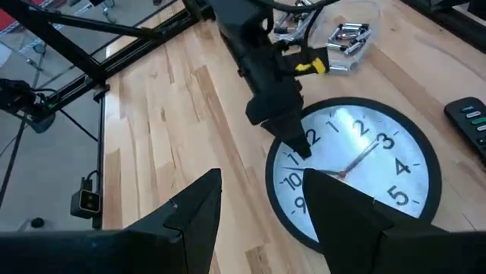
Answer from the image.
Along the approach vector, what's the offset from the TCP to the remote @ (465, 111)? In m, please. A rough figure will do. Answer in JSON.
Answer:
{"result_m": 0.22}
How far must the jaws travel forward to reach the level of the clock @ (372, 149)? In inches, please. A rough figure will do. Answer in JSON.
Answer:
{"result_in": 7}
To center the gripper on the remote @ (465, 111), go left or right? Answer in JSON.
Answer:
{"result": "right"}
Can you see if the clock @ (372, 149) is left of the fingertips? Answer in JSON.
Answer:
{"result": false}
